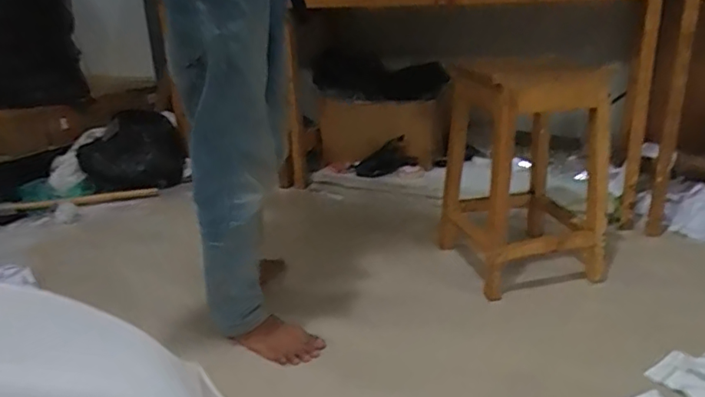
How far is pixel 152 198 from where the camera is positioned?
2002 mm

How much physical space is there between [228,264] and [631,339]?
86.9cm

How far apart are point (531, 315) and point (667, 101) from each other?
0.678 m

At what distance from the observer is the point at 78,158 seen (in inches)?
80.39

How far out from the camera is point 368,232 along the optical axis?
1.653 meters

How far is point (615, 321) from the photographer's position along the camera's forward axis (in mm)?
1235

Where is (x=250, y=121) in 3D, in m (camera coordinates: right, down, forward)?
(-0.173, -0.130, 0.938)

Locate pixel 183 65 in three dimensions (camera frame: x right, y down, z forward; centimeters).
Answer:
(-26.7, -21.0, 86.7)

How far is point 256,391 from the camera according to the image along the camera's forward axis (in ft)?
3.527

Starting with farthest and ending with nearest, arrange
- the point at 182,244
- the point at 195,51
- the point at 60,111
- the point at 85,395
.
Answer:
the point at 60,111 → the point at 182,244 → the point at 195,51 → the point at 85,395

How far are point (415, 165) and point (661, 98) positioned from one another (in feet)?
2.722

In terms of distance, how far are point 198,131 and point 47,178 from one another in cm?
138.8

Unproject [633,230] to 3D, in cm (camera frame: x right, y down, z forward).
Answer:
(81.8, 9.3, 160.0)

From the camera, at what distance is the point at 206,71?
2.774ft

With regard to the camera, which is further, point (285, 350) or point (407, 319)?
point (407, 319)

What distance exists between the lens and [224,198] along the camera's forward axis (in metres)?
0.956

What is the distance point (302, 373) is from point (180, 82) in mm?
609

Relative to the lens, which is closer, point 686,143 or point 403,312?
point 403,312

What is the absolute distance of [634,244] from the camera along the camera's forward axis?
1.500 m

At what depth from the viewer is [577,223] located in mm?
1337

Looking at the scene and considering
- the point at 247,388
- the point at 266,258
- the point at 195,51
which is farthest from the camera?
the point at 266,258

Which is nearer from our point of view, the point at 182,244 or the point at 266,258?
the point at 266,258

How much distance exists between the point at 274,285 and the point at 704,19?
1.518 metres
